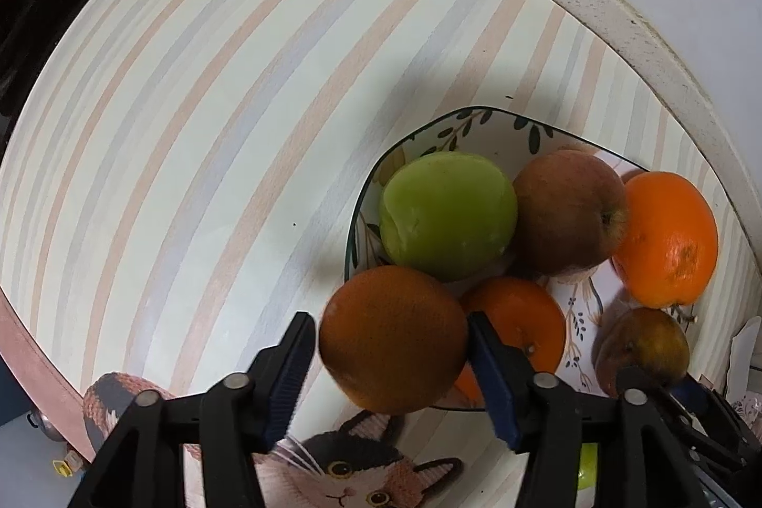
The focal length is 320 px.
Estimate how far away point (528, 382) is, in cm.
7.1
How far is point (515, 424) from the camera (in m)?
0.061
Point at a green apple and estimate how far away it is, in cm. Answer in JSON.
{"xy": [448, 209], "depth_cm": 11.5}
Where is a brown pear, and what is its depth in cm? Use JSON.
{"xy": [571, 197], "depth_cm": 11.7}
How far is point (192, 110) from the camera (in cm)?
16.0
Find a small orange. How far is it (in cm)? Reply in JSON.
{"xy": [527, 318], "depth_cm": 12.4}
